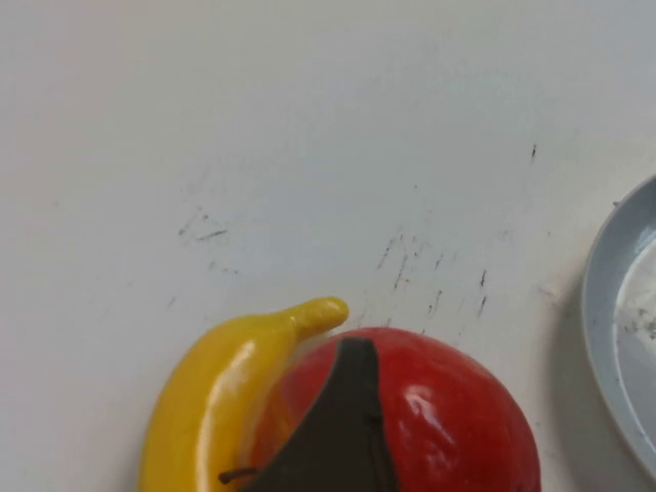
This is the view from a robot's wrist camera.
(1) Along the viewing direction, how far away is the banana at <216, 401>, in meters? Just the number.
Solution: 0.198
(2) Estimate how far the surface at <427, 452> lies from the banana at <216, 401> in the physical scene. Answer in meters. Just the number.
Solution: 0.083
(3) how far away is the surface at <585, 395> from the camera in this shot
Answer in meters. Just the number.
Solution: 0.214
